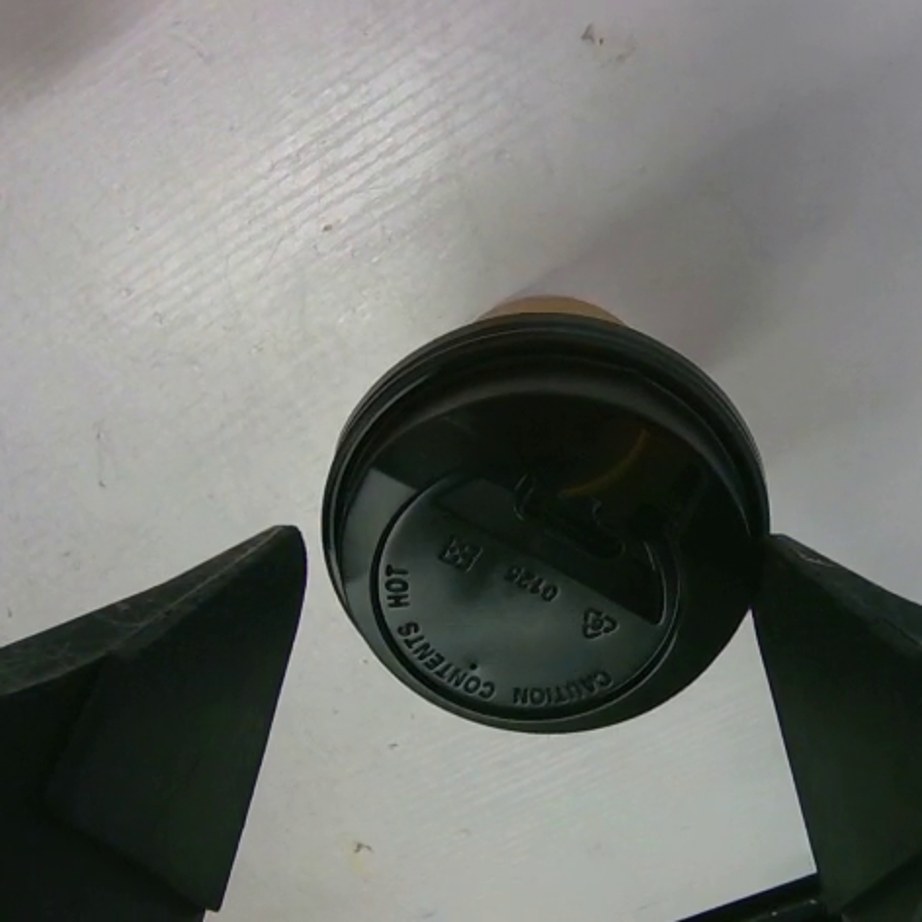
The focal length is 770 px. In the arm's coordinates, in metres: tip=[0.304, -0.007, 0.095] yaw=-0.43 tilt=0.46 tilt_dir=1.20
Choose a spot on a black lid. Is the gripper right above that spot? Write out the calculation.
Black lid: pixel (544, 522)
Spot straight below the gripper: (523, 547)
Offset right in the image ~ 0.004 m
Offset up in the image ~ 0.008 m
Image right, in the arm's axes = (cos(yaw), sin(yaw)) = (cos(-0.43), sin(-0.43)) = (0.909, -0.417)
Image up, in the arm's axes = (-sin(yaw), cos(yaw)) = (0.417, 0.909)
Move = offset right * image right + offset up * image up = 0.004 * (0.909, -0.417) + 0.008 * (0.417, 0.909) = (0.007, 0.006) m
Goal = tip + move = (0.304, -0.007) + (0.007, 0.006) = (0.311, -0.001) m
Length of the move = sqrt(0.007**2 + 0.006**2) = 0.009 m
Lined up (within 0.02 m)? 0.009 < 0.02, so yes
